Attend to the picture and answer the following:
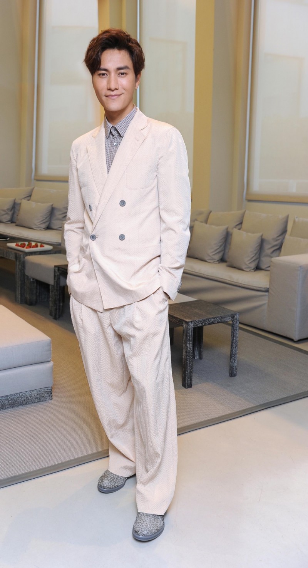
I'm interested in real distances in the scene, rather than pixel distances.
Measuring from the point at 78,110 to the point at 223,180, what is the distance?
3.63 meters

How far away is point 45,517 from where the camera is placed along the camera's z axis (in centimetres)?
194

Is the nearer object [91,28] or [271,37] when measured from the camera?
[271,37]

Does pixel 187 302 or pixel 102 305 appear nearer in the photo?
pixel 102 305

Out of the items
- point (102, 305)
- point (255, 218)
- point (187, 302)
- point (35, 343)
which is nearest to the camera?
point (102, 305)

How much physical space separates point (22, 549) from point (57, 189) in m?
7.56

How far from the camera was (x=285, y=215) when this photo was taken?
542 cm

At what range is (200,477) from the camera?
2.22 m

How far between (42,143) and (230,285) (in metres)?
6.09

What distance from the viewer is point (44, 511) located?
6.46ft

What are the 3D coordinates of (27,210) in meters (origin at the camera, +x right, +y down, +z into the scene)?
(-1.73, -1.00, 7.57)

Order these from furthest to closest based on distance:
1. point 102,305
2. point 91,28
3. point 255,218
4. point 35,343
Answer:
point 91,28 → point 255,218 → point 35,343 → point 102,305

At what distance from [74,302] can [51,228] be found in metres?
5.82

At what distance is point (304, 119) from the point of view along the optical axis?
5.53 meters

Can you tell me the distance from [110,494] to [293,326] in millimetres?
2324

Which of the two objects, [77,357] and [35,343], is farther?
[77,357]

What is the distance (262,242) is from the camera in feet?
15.9

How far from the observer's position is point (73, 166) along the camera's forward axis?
1.91 m

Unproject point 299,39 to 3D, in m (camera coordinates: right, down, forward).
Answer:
(1.45, -2.44, 5.54)

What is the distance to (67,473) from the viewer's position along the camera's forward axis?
224cm

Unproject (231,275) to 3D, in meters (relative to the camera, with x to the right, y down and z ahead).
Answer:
(0.65, -0.07, 4.65)

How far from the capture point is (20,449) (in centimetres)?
242

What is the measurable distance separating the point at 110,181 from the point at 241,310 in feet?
9.54
